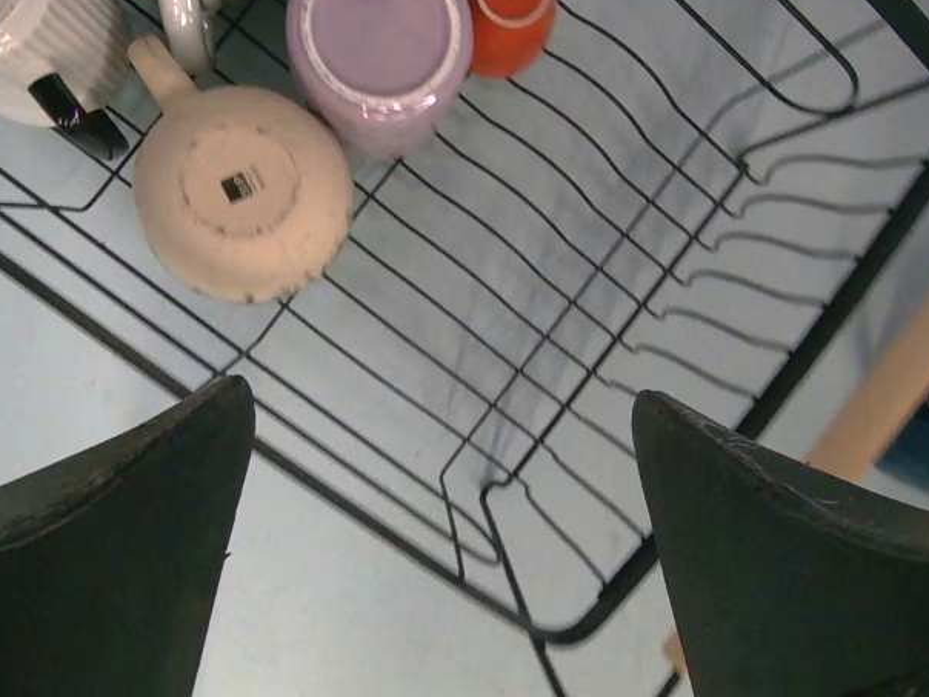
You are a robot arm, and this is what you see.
(1) how far r the fingers from the mauve cup at [382, 34]
Give it in inches. Answer in a sentence.
Solution: The Euclidean distance from the gripper fingertips to the mauve cup at [382, 34] is 8.1 inches.
(2) Can you see if the orange cup at [508, 11] is left of the fingertips?
Solution: no
(3) How far should the hand move laterally to line up with the dish rack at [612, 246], in inches? Answer in a sentence.
Solution: The lateral shift required before the jaws line up with the dish rack is 4.2 inches right.
(4) tcp to the dish rack along the approach axis, how far
Give it in inches. Answer in a sentence.
Solution: Looking down the gripper's axis, the fingertips are behind the dish rack by 8.8 inches.
